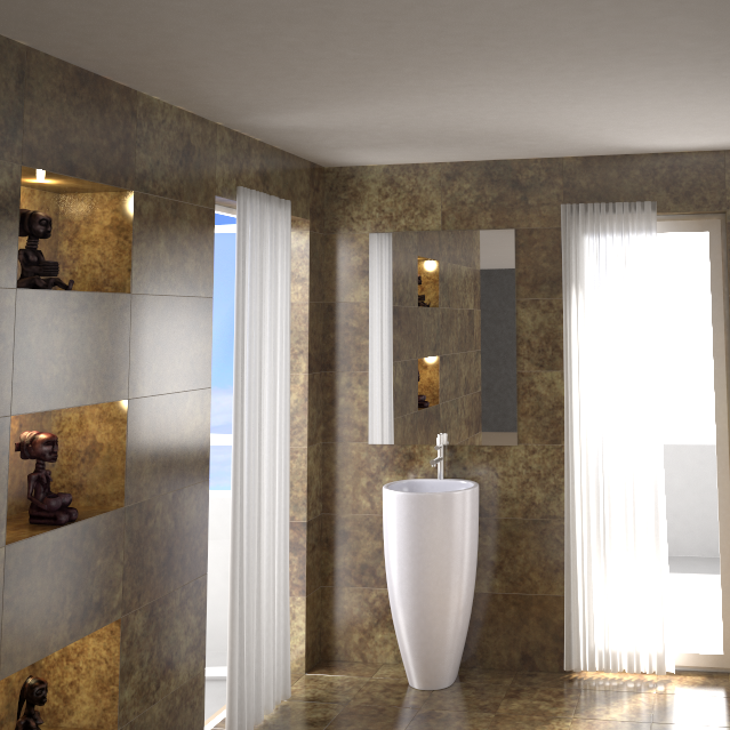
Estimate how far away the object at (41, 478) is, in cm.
307.6
